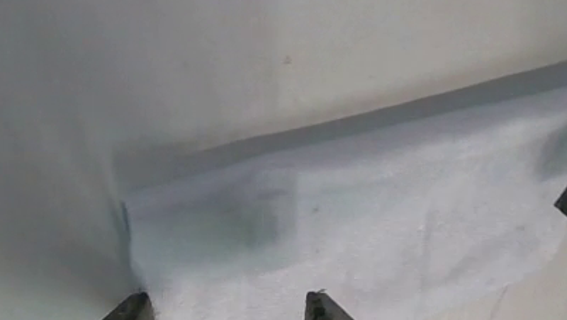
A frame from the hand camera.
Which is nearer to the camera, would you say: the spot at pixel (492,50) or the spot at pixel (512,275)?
spot at pixel (492,50)
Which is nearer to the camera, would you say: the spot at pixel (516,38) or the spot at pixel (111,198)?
spot at pixel (111,198)
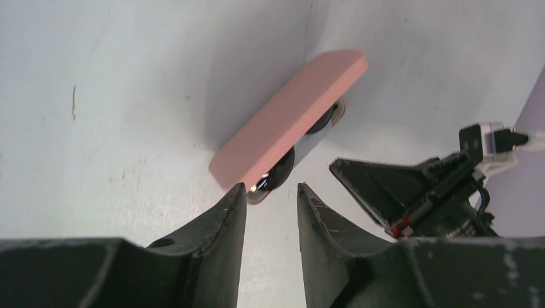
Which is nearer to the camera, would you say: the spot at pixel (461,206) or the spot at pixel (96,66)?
spot at pixel (96,66)
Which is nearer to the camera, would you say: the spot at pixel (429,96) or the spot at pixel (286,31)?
spot at pixel (286,31)
